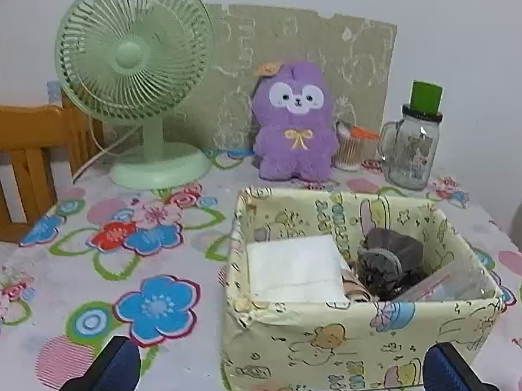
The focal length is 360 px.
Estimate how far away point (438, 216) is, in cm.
32.3
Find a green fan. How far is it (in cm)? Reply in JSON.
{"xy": [136, 38], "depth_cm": 36.8}
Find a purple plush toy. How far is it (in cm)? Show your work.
Pixel: (297, 142)
Edge pixels: (260, 124), (332, 120)
Apparent span = sqrt((332 - 260)^2 + (124 - 120)^2) = 72 px
True span ≈ 12.0 cm
Distance = focal length * true span / apparent span = 360 * 12.0 / 72 = 60.0 cm
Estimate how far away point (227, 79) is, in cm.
62.2
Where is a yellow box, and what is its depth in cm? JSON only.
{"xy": [277, 347], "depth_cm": 21.7}
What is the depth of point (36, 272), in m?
0.35
